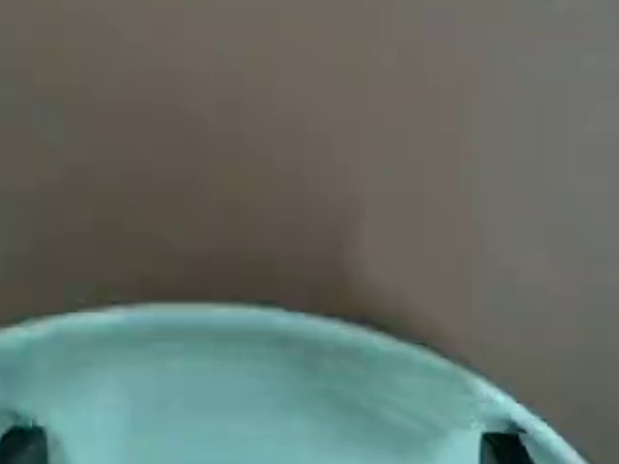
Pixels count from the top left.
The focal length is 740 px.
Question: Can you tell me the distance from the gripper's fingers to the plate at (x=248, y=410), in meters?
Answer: 0.016

